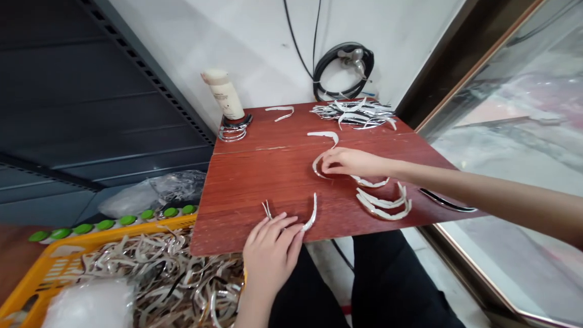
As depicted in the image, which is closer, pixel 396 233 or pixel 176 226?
pixel 396 233

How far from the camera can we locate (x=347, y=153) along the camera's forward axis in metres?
0.302

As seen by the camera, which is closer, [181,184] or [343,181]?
[343,181]

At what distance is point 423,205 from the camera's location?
0.320 meters

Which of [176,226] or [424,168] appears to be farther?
[176,226]

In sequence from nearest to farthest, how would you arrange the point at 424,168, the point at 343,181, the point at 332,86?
the point at 424,168, the point at 343,181, the point at 332,86

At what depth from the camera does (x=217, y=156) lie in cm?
42.9

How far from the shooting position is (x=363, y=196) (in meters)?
0.322

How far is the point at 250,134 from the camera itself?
488 mm

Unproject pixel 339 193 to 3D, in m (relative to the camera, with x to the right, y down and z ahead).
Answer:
(0.100, 0.083, 0.342)

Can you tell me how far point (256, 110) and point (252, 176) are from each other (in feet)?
1.163

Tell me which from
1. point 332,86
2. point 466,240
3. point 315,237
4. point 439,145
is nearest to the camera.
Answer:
point 315,237

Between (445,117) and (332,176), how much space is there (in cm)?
60.9

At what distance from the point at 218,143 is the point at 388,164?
430 millimetres

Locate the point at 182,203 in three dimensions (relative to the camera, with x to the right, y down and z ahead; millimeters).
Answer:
(-497, 236, 750)

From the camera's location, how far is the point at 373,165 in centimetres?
27.2

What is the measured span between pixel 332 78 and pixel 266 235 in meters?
0.644

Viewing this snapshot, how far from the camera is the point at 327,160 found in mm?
345

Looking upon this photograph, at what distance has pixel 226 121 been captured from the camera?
53.4 centimetres

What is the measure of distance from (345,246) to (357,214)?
1.900ft

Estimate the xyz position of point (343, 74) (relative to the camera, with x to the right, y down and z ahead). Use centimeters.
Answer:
(17.8, -41.4, 53.0)

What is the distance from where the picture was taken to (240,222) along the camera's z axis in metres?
0.304

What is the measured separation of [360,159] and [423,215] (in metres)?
0.193
